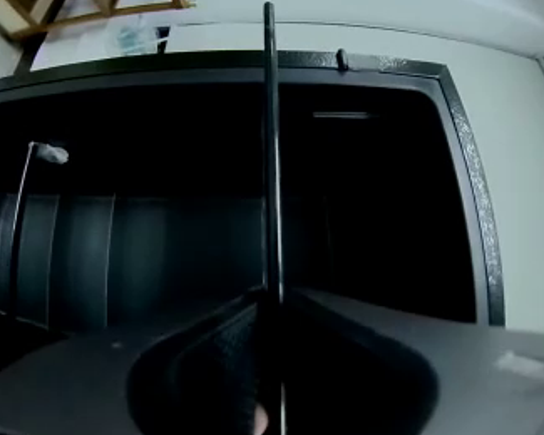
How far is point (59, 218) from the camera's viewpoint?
0.424 meters

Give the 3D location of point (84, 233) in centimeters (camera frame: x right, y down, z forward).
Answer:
(-36.0, 4.5, 42.8)

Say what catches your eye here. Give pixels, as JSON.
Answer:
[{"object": "thin shelf", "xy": [270, 156]}]

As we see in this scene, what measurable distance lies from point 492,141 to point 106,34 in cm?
149.8

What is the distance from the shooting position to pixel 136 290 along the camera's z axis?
1.399ft

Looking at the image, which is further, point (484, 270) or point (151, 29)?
point (151, 29)

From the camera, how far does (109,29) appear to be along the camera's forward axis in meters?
0.577

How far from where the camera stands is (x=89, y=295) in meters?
0.415

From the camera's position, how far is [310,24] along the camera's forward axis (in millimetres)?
835

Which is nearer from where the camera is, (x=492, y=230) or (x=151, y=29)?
(x=492, y=230)

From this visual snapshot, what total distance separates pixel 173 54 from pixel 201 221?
1.040 feet

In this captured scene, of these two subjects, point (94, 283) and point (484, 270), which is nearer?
point (484, 270)

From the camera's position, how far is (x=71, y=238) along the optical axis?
0.423 m

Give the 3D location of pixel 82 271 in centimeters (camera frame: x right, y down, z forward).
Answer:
(-35.5, 11.8, 41.9)

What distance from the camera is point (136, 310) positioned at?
16.58 inches

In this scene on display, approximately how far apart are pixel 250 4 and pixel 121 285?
3.315 ft

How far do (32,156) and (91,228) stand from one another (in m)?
0.233

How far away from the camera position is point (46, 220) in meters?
0.420
